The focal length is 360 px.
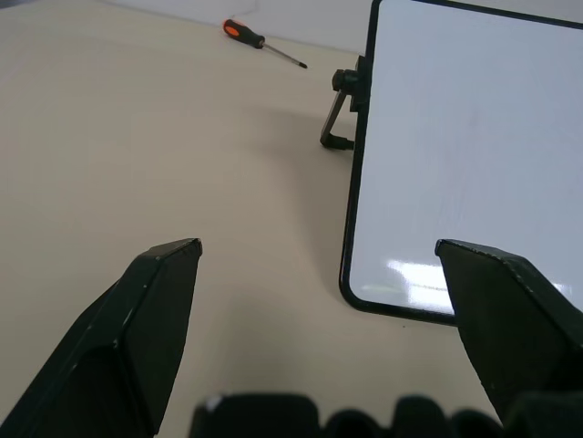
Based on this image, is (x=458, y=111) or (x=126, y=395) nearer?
(x=126, y=395)

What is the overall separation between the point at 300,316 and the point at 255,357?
31 mm

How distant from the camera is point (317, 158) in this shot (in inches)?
11.43

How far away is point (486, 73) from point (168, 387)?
24.1 cm

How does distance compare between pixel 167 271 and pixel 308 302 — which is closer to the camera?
pixel 167 271

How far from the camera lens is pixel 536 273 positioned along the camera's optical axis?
7.1 centimetres

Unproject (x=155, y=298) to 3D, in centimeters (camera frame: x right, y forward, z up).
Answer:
(-2.6, 6.9, -1.4)

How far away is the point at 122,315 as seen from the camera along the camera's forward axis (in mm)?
61

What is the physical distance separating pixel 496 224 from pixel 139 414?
193 mm

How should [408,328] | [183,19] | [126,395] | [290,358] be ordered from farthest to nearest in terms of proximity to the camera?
[183,19] > [408,328] > [290,358] > [126,395]

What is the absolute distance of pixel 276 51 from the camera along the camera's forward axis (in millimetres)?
484

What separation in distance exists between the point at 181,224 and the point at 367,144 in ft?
0.381

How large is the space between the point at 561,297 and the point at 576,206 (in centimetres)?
17.5

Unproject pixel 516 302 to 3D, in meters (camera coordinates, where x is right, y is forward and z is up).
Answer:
(0.044, 0.069, -0.015)

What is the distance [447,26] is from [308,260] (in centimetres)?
17.4

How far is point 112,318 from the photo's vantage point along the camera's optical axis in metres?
0.061

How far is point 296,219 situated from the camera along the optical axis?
229 mm

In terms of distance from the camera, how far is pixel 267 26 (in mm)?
524

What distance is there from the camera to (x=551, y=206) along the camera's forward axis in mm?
199

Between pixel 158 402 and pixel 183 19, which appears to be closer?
pixel 158 402

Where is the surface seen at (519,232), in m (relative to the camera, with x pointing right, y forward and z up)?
(0.124, 0.194, -0.005)

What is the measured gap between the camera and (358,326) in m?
0.174

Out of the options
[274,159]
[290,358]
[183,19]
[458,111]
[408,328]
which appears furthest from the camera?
[183,19]
